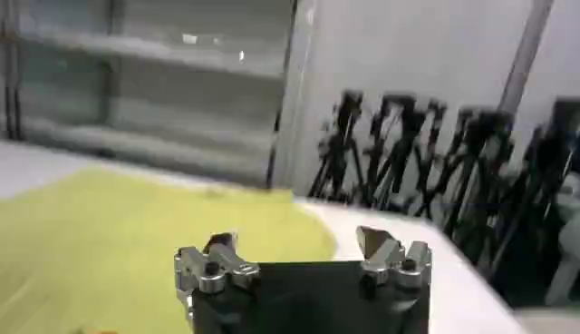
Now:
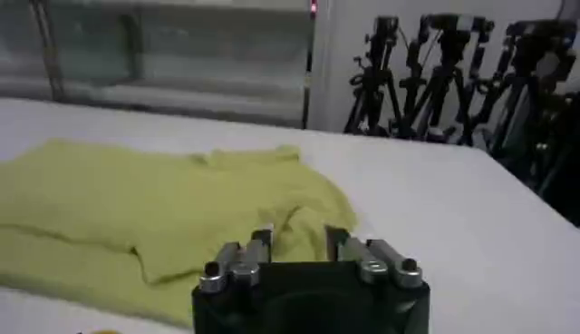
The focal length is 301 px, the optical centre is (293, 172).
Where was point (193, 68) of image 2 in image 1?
[165, 117]
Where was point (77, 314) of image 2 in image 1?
out of view
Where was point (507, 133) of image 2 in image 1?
[461, 206]
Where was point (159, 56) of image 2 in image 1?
[132, 102]
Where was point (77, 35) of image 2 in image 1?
[48, 74]
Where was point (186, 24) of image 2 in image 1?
[164, 75]
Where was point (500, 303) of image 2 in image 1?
out of view
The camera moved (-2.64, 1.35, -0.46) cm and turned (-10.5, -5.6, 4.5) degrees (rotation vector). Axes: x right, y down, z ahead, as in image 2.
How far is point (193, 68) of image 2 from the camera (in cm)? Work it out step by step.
Match in image 1: (165, 117)
Lens distortion: small
With the camera's turn undone = (165, 117) rotated by (10.5, 5.6, -4.5) degrees = (187, 70)
Shift in x = 187 - 193 = -6 px, too small to triangulate
Depth by eye ~ 151.1 cm
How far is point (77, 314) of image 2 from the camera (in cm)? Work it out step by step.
Match in image 1: out of view, so can't triangulate
Depth by eye ~ 23.2 cm
